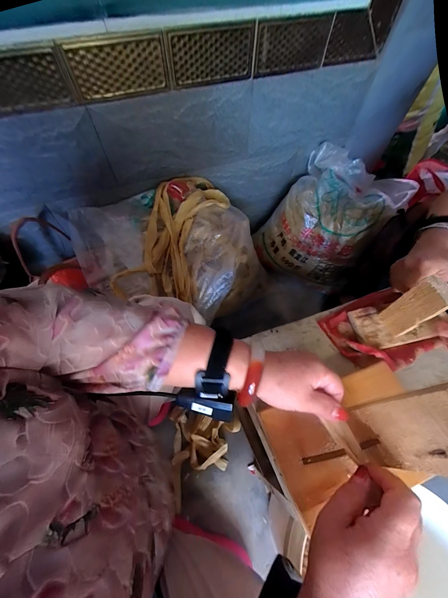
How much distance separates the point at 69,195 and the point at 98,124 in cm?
21.0

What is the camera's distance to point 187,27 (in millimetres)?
550

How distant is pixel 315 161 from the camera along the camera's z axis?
856mm

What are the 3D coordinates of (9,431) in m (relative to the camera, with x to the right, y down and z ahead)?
(-0.154, 0.095, 0.174)

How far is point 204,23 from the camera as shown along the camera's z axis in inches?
22.12

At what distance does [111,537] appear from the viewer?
20.0 cm

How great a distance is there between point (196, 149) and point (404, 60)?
28.60 inches

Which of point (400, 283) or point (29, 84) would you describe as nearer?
point (400, 283)

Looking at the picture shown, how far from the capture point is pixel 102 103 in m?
0.53

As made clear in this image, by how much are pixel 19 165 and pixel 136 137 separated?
266mm

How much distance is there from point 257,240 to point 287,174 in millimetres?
270

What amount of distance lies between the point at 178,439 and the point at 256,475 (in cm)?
24.1

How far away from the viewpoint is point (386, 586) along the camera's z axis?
0.18 meters

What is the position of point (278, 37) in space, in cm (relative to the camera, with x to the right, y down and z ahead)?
(13.6, -64.6, 59.8)

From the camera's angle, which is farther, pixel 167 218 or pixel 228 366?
pixel 167 218

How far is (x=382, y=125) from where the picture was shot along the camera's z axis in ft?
2.98

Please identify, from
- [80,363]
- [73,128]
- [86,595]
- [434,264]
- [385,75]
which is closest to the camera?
[86,595]

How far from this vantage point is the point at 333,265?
836 millimetres

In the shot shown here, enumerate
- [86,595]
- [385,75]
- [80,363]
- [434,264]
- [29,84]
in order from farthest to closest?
1. [385,75]
2. [29,84]
3. [434,264]
4. [80,363]
5. [86,595]

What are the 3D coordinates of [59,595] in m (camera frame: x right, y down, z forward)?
(-0.106, 0.190, 0.155)

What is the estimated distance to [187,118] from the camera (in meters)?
0.63

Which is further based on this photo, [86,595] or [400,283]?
[400,283]

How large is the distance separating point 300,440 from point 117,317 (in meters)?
0.27
